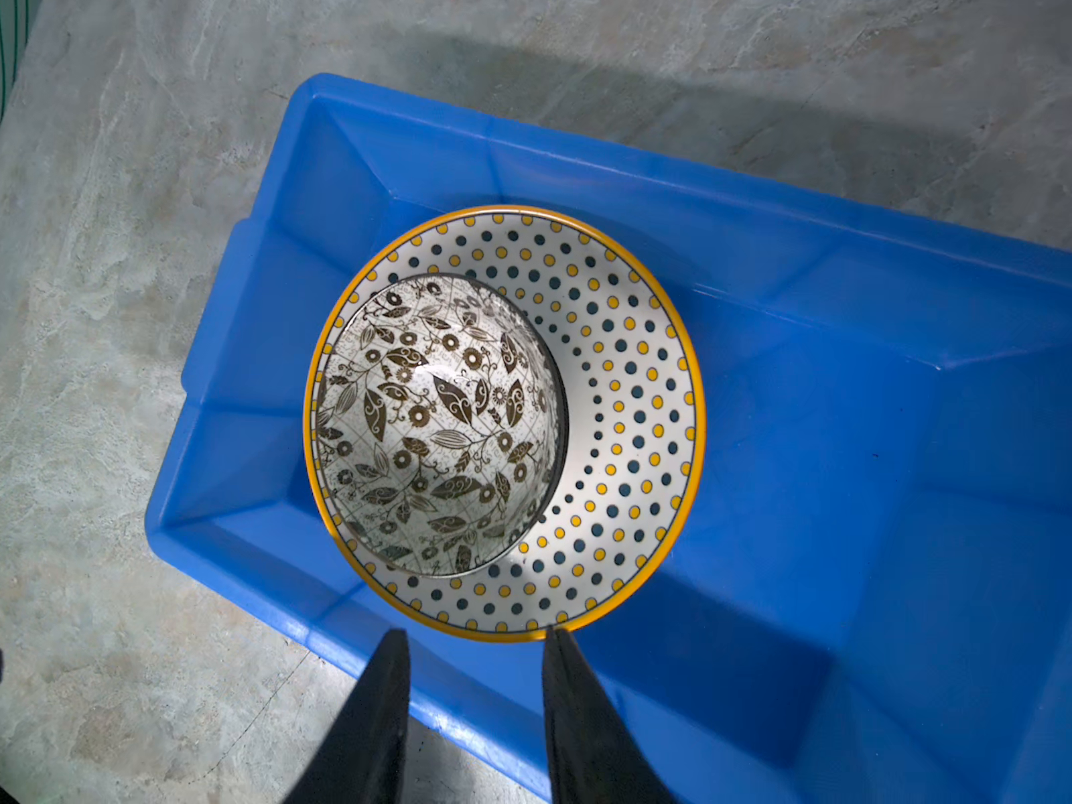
Q: Poking the blue bin at 854,643 so it moves away from the image's vertical centre line: left or right side?
A: left
Q: Is the part of the blue bin at 854,643 lost if only the left half of the frame is kept?
A: yes
